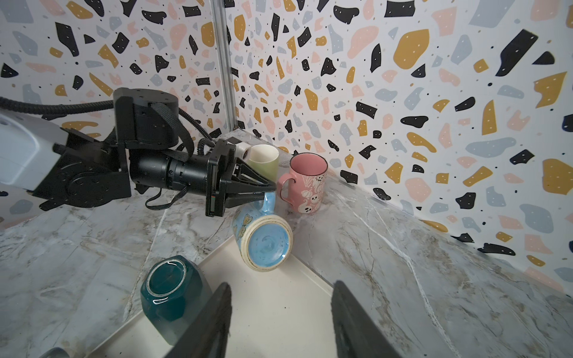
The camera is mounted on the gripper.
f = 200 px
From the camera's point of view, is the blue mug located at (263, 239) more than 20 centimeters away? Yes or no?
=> yes
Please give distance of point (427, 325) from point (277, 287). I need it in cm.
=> approximately 25.4 centimeters
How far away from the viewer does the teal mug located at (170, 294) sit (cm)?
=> approximately 24.6 centimeters
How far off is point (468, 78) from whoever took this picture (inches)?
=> approximately 14.3 inches
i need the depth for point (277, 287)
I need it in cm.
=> approximately 36.4 centimeters
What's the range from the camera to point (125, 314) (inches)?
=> approximately 12.9 inches
